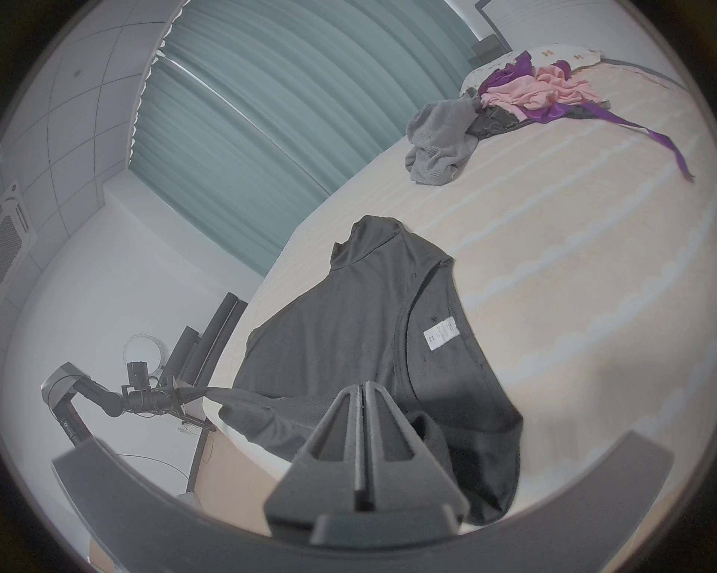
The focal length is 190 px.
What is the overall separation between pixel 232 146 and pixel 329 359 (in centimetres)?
207.0

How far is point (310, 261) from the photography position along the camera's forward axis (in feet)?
1.972

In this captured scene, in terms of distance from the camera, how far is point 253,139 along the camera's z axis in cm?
129.0

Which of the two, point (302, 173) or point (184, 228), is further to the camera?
point (184, 228)

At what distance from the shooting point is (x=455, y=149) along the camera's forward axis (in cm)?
29.2

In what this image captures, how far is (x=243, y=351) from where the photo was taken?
599 mm

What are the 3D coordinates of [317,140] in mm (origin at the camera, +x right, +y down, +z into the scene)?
(-323, -1164, 1289)

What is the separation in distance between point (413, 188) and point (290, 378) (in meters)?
0.450

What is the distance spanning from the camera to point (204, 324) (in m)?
1.867

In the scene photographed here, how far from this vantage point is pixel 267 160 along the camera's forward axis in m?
1.438

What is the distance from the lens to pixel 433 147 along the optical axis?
282 millimetres

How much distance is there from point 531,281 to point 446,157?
0.270m

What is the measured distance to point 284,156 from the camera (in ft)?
4.626

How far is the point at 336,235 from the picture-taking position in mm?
575

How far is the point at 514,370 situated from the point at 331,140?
5.644ft

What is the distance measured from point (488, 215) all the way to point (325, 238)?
0.529m

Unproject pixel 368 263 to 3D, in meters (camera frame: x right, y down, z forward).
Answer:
(0.018, -0.040, 0.321)

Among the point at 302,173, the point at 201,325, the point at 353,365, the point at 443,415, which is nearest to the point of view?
the point at 443,415

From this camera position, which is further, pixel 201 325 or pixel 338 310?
pixel 201 325

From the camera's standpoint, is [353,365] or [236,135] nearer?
[353,365]

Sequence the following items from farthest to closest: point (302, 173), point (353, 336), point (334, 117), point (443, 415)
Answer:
1. point (302, 173)
2. point (334, 117)
3. point (353, 336)
4. point (443, 415)

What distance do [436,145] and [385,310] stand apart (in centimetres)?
30.6

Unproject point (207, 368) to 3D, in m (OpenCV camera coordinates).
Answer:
(-1.620, 0.872, 1.660)
